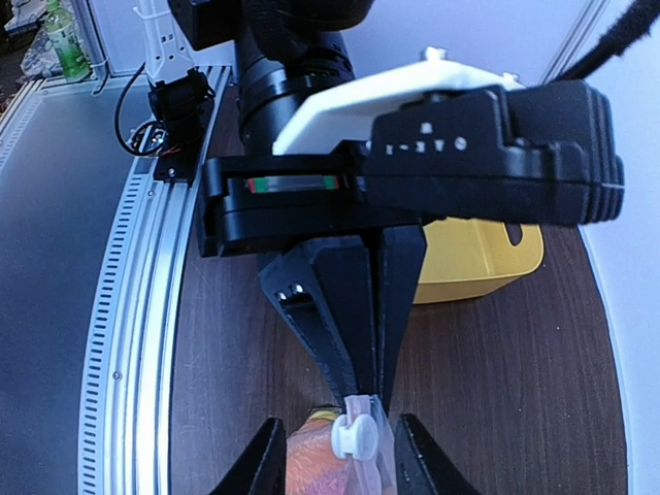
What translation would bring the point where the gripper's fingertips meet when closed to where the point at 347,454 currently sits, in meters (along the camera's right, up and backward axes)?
(0.002, -0.009, -0.001)

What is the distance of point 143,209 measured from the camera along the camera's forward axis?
47.3cm

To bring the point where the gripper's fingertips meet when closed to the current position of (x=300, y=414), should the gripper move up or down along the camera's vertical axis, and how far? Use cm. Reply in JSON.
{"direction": "down", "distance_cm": 14.5}

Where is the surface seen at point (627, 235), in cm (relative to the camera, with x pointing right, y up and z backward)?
(53.0, 1.8, -48.0)

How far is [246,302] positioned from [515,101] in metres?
0.425

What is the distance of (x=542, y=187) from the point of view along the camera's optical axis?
0.042 m

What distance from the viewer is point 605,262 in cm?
53.1

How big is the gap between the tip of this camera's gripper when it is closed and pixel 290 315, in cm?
6.1

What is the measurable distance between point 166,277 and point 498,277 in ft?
1.368

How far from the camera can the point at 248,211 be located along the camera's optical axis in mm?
98

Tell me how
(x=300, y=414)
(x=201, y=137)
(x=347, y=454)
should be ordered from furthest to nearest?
(x=201, y=137), (x=300, y=414), (x=347, y=454)

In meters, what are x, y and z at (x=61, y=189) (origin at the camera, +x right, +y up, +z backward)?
(-0.470, 0.096, -0.468)

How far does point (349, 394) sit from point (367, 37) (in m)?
0.665

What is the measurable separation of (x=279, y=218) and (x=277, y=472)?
7.2 cm

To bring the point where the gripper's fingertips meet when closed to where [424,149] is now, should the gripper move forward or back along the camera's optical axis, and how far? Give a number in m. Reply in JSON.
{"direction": "back", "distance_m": 0.034}

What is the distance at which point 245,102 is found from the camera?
0.135m

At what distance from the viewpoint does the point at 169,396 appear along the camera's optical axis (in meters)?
0.364

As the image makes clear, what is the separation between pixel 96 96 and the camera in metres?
0.577

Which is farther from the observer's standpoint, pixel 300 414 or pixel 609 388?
pixel 609 388

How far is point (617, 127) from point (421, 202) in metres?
0.708

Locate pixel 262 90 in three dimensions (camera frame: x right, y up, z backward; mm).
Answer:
(-29, 62, -129)

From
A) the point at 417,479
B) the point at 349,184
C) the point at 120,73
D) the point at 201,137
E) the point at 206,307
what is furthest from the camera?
the point at 120,73

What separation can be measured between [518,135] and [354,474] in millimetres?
99

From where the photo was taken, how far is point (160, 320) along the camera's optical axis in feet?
1.329

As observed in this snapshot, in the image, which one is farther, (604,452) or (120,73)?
(120,73)

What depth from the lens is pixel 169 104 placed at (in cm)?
42.8
